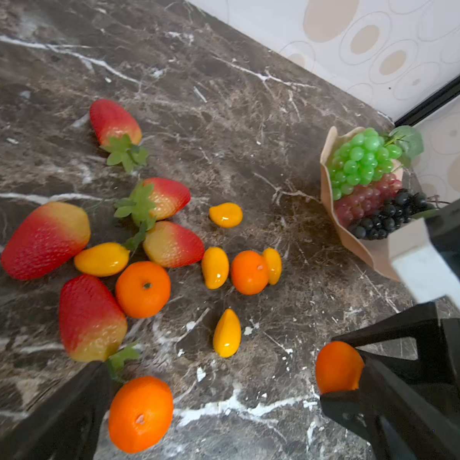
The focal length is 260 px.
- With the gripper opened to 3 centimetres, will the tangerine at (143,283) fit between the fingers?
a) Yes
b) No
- b
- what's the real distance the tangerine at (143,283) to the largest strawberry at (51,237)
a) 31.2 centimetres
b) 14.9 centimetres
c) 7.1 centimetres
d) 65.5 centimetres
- c
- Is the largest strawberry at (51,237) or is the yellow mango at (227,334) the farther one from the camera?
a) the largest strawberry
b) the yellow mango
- b
